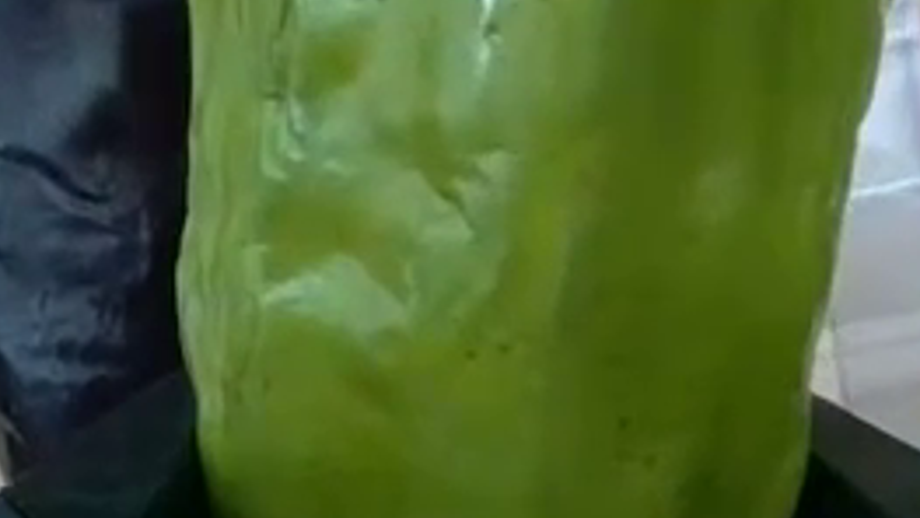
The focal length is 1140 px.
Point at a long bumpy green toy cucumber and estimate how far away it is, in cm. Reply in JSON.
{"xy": [543, 117], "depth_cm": 6.7}
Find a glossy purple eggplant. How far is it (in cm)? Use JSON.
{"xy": [64, 99], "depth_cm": 13.8}
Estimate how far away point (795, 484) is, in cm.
8.1
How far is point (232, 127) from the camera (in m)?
0.08
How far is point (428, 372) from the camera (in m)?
0.07
